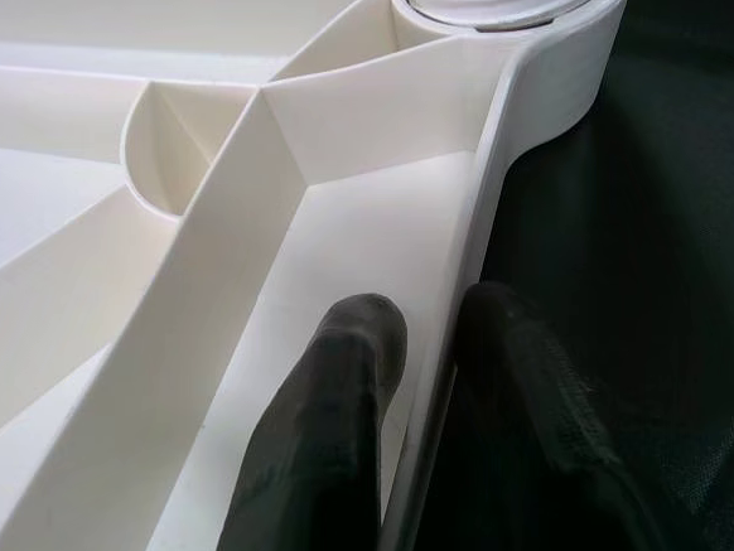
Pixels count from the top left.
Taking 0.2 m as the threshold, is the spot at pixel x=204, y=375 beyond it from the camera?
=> no
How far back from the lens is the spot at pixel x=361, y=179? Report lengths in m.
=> 0.153 m
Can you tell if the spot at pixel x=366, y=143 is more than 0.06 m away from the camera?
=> yes
